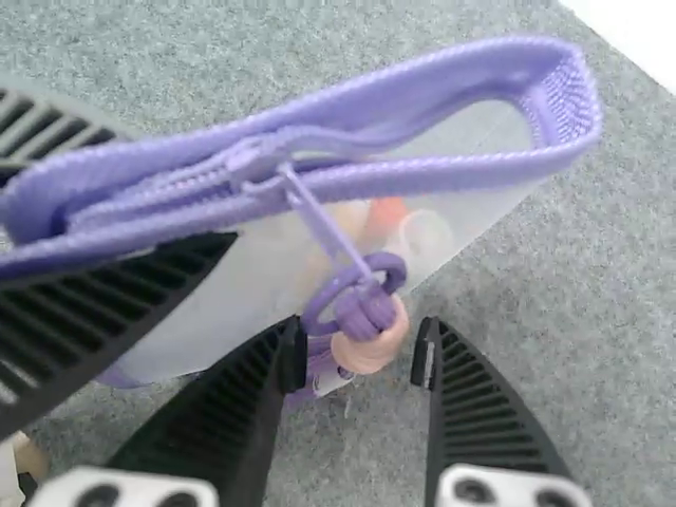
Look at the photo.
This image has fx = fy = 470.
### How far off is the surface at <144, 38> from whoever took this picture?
Somewhere near 35.8 centimetres.

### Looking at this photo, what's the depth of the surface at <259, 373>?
About 10.7 centimetres.

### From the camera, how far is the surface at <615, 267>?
Depth: 32.3 centimetres.

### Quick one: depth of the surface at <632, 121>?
About 37.1 centimetres.

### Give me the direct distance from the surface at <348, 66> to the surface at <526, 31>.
My estimate is 15.7 centimetres.

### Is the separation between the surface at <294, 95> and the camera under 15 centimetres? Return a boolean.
false

